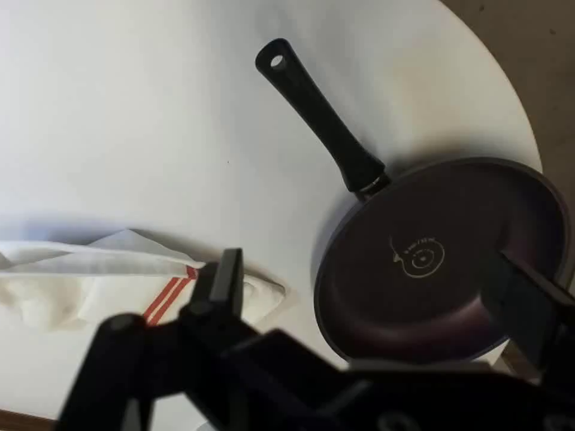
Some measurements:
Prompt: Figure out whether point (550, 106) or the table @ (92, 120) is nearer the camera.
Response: the table @ (92, 120)

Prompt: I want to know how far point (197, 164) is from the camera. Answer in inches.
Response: about 18.1 inches

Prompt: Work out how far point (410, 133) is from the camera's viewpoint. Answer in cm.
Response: about 48.0 centimetres

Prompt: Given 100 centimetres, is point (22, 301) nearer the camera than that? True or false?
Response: true

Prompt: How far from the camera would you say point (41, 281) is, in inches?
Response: about 18.3 inches

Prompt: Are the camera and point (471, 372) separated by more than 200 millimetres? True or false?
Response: false

